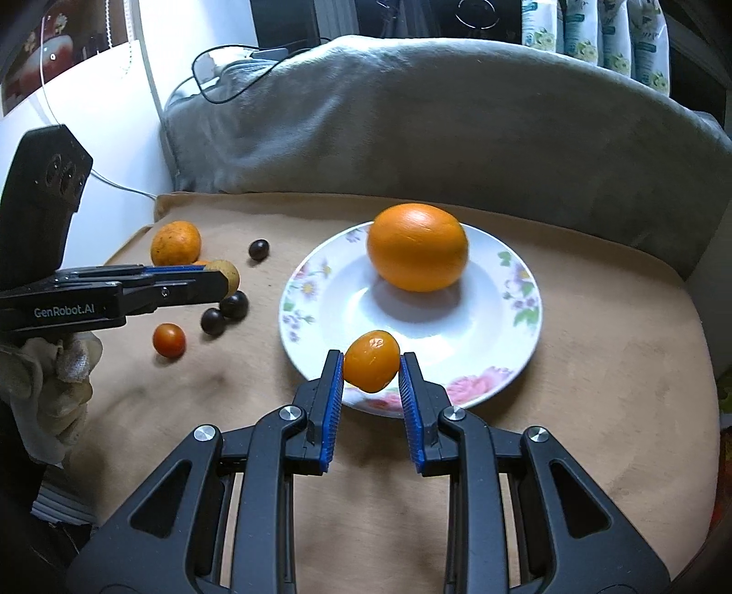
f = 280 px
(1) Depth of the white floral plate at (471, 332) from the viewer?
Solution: 0.182 m.
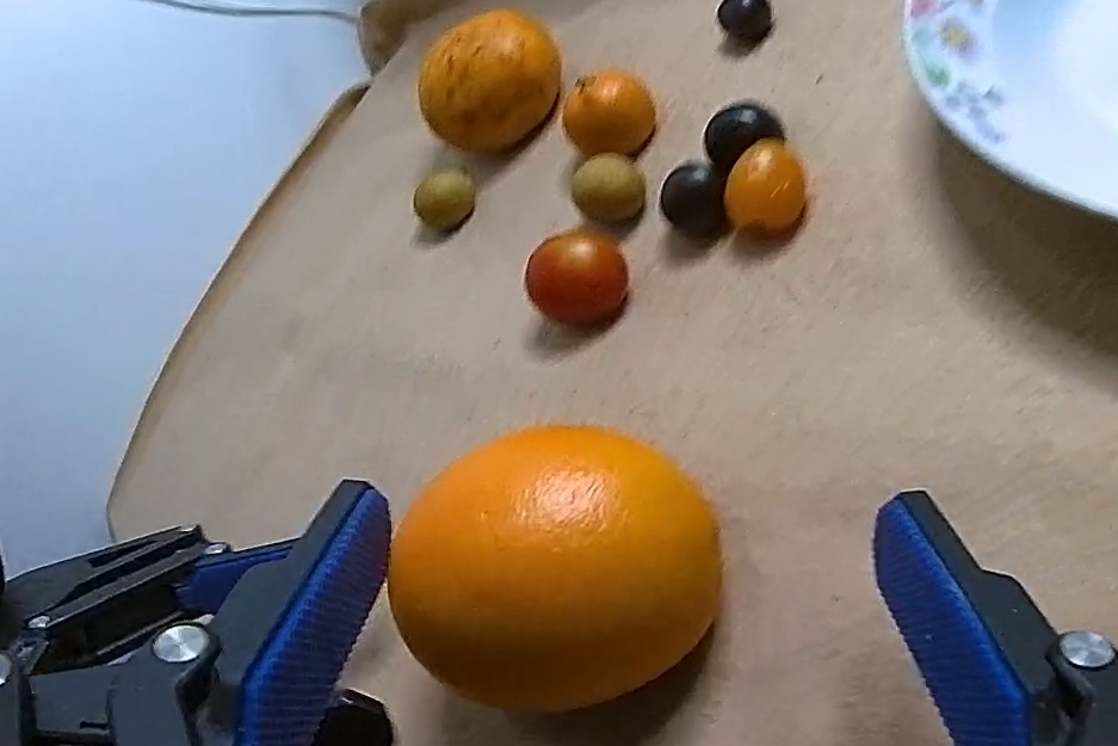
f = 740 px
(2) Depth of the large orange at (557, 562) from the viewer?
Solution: 0.131 m.
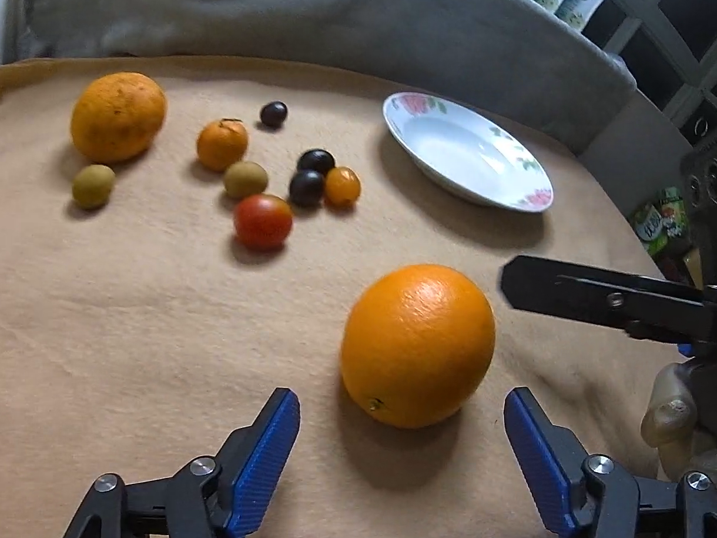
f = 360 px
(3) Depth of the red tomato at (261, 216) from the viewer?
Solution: 0.170 m.
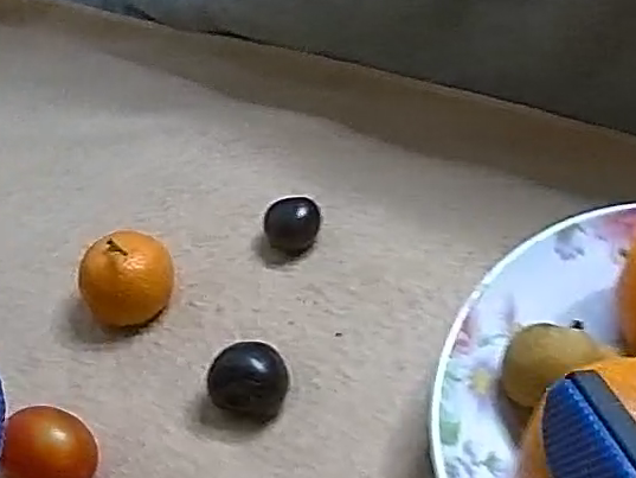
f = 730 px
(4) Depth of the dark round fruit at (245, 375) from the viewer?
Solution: 0.230 m.
